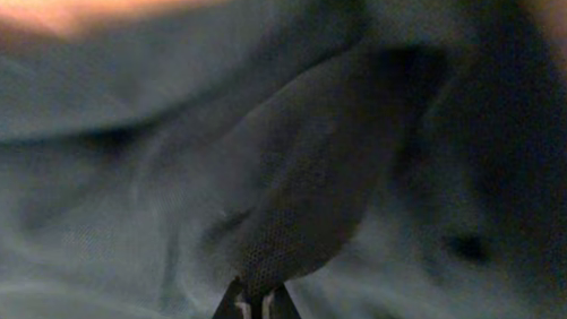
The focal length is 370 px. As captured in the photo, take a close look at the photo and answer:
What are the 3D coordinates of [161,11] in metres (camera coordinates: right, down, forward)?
(-0.053, -0.064, 0.158)

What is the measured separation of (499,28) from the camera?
0.439 feet

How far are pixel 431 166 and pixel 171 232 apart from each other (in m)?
0.114

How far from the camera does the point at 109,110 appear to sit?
0.543ft

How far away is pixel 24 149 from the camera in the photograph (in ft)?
0.581

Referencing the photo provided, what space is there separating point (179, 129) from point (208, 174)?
24 mm

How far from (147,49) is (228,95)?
4.4 cm

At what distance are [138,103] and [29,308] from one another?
130mm

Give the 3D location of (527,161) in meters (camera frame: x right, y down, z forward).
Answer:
(0.086, 0.001, 0.135)

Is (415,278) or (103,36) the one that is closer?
(415,278)

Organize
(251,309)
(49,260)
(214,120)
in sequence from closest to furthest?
(251,309) < (214,120) < (49,260)

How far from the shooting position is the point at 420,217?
0.146m

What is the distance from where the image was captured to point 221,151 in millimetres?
155

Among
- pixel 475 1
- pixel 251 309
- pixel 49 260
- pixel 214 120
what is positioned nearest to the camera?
pixel 251 309

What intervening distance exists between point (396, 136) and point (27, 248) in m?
0.187

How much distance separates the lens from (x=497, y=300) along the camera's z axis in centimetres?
13.9

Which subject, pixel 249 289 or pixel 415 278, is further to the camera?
pixel 415 278

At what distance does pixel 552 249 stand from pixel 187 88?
0.497 ft

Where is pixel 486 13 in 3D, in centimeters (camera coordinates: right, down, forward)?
(7.0, -5.1, 13.4)

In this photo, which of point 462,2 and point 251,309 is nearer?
point 251,309

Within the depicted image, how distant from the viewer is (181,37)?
6.16 inches

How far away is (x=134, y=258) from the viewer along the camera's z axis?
0.169m

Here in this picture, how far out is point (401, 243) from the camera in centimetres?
14.6
